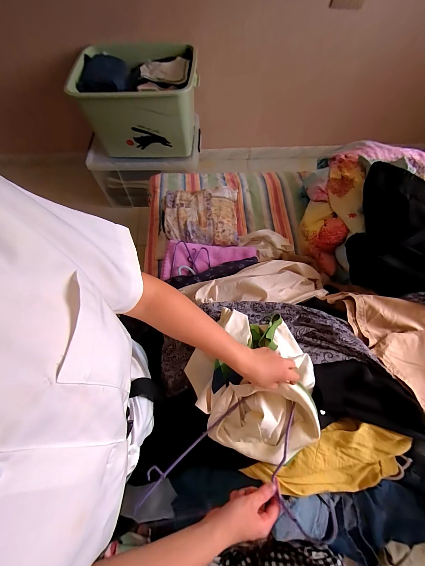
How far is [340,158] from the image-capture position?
3.200ft

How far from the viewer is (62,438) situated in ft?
0.620

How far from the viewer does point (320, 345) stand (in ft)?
2.043

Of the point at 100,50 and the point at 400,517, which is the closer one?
the point at 400,517

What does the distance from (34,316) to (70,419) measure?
0.087 m

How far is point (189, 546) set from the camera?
1.075 ft

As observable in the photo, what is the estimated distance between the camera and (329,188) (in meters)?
0.915

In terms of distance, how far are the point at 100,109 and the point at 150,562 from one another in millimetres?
1518

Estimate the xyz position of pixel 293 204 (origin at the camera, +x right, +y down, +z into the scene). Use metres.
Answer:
(0.362, -0.350, 1.081)

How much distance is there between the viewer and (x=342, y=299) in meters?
0.706

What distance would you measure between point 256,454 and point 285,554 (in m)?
0.306

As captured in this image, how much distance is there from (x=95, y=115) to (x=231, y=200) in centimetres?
84.7

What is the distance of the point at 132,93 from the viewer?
110.4 cm

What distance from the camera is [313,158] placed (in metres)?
1.827

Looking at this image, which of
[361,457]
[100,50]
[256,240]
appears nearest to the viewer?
[361,457]

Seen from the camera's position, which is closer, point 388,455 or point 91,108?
point 388,455

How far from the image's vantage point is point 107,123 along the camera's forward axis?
1217mm

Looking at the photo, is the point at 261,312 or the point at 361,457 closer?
the point at 361,457

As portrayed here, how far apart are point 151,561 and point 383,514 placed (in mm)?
518

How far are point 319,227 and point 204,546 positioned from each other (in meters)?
0.887

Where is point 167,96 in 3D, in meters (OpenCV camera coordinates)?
(-0.202, -0.840, 1.090)

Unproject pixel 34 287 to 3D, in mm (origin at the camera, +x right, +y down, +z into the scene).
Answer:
(-148, 4, 203)

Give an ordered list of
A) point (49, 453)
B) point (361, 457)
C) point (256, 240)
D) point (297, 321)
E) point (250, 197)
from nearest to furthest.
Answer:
point (49, 453)
point (361, 457)
point (297, 321)
point (256, 240)
point (250, 197)
